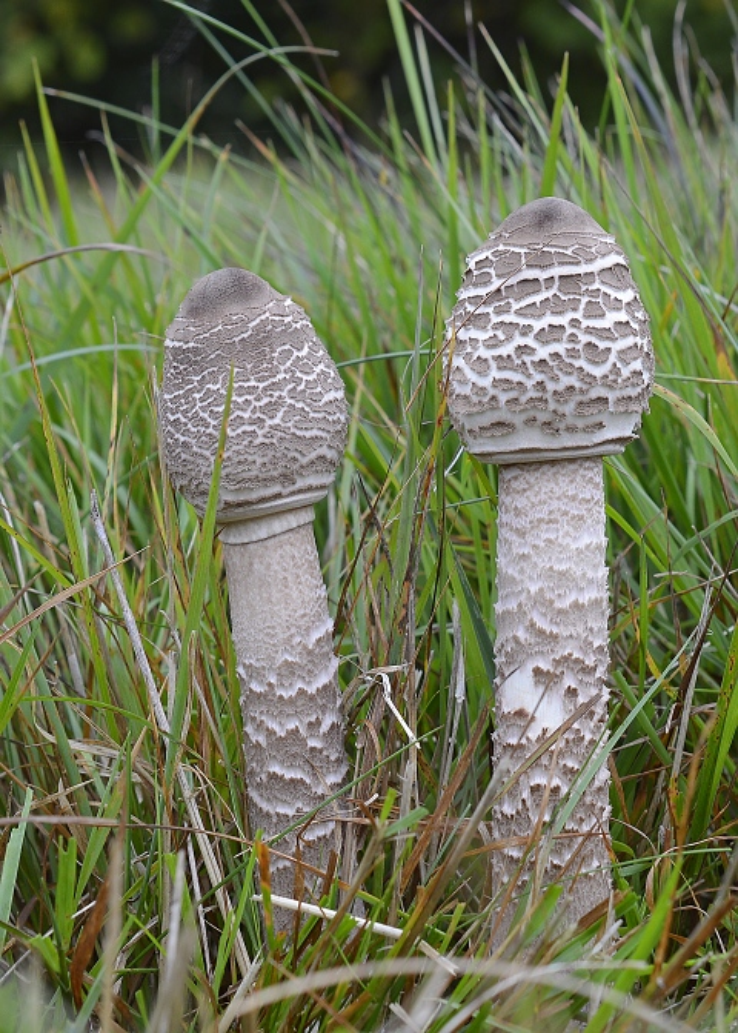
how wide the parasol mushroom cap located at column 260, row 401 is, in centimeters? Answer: Somewhere near 5.0 cm.
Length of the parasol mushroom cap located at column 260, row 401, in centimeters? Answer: About 7.3 cm, I think.
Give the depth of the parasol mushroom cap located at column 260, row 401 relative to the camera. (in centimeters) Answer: Approximately 42.9 cm.
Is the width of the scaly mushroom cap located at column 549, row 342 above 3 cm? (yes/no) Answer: Yes
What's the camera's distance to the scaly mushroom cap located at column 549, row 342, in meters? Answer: Approximately 0.406 m.
